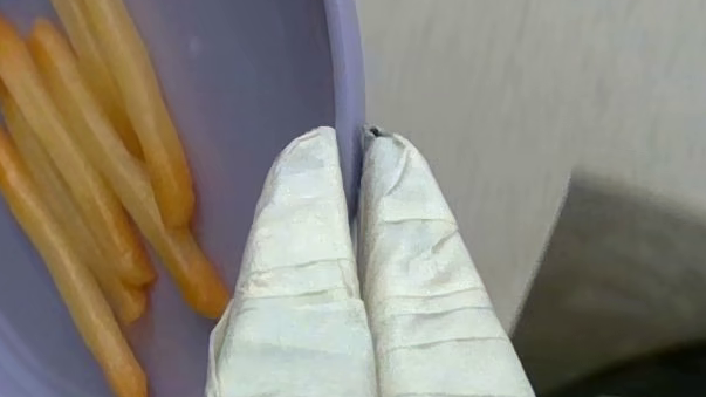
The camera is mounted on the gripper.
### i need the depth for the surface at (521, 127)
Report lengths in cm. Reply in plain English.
The distance between the lens and the surface at (521, 127) is 26.8 cm.

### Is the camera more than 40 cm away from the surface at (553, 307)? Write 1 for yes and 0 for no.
0

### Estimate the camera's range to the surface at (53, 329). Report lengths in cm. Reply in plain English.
The distance from the camera to the surface at (53, 329) is 20.2 cm.

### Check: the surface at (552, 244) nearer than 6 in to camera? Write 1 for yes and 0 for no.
0

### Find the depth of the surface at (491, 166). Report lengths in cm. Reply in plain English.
Looking through the camera, the surface at (491, 166) is about 27.1 cm away.

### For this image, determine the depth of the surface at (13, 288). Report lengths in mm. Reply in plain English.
The distance from the camera to the surface at (13, 288) is 207 mm.

